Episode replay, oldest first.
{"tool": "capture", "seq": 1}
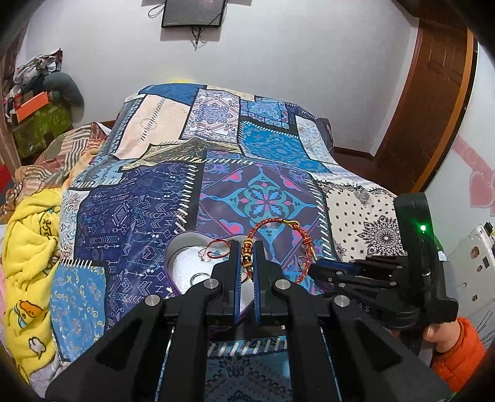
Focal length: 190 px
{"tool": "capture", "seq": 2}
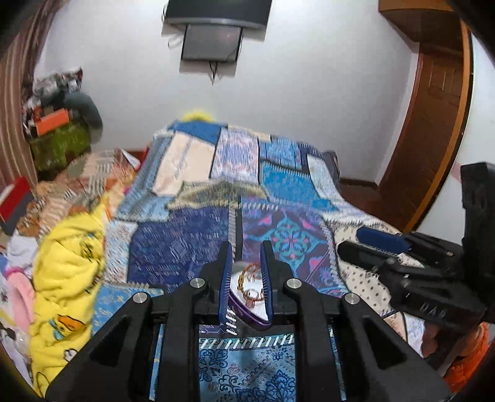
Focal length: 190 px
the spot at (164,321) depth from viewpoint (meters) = 0.062
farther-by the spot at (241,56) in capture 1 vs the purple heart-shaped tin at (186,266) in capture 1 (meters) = 0.914
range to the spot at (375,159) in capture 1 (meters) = 1.861
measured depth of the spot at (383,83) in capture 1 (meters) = 1.298
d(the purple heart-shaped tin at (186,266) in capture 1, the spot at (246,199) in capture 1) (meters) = 0.131
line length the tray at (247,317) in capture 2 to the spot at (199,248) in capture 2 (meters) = 0.139
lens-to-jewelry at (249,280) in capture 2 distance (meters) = 0.254
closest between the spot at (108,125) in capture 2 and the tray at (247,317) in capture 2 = tray at (247,317) in capture 2
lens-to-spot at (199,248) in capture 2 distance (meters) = 0.299
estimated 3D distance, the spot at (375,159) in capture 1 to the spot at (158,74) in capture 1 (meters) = 2.348
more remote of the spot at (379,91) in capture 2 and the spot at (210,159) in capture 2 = spot at (379,91) in capture 2
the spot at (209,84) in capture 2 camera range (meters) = 1.211
